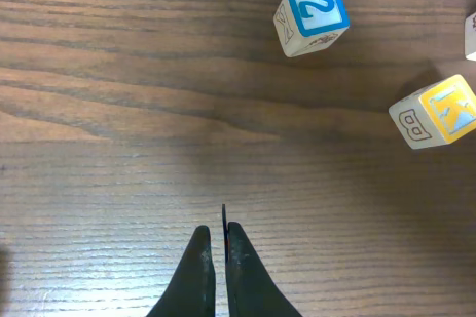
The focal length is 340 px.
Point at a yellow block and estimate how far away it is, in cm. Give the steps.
Position in the image: (456, 113)
Endpoints: (439, 83), (468, 131)
Size in pixels = √((468 − 439)² + (131 − 83)²) = 56 px
Actual size ≈ 3.0 cm
Depth = focal length × actual size ÷ size in pixels = 340 × 3.0 ÷ 56 = 18.2 cm
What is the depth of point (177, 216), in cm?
19.1
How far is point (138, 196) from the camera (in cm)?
19.2
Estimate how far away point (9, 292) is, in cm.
17.9
